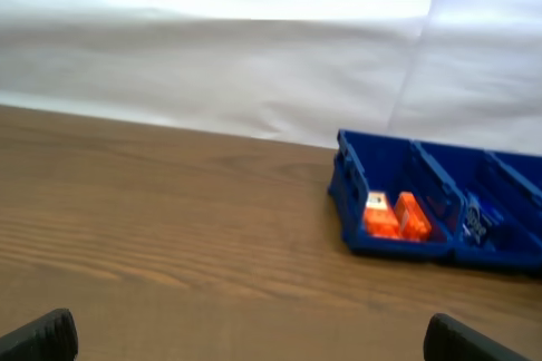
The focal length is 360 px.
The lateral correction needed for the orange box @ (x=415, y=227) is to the right.
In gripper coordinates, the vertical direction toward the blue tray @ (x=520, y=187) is down.
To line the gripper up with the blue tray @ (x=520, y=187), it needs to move 0.285 m right.
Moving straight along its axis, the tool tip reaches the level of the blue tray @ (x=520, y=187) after 0.307 m.
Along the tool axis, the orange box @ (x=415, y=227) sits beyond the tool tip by 0.258 m.
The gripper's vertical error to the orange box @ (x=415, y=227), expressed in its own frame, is 0.115 m down.
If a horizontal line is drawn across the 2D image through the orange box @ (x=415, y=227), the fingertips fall below it.
